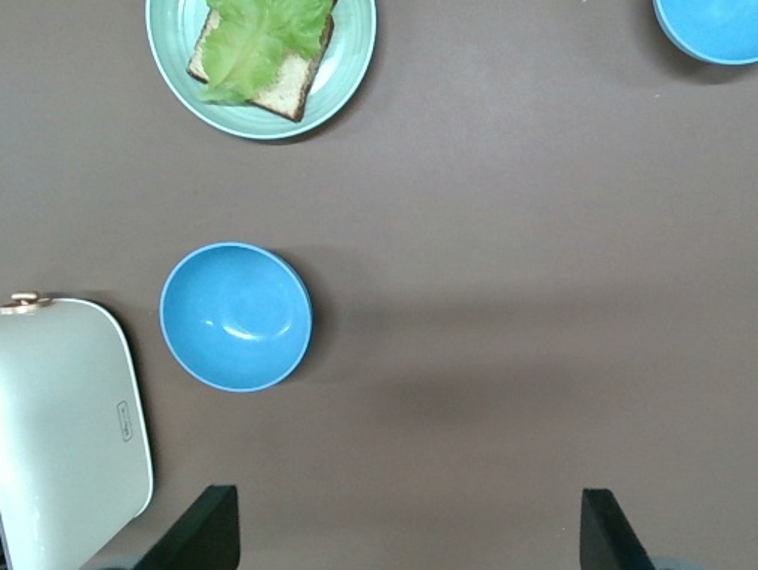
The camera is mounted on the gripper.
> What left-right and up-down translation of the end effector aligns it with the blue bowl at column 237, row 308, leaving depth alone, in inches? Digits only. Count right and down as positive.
(-8, +0)
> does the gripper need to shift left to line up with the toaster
Yep
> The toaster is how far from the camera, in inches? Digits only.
18
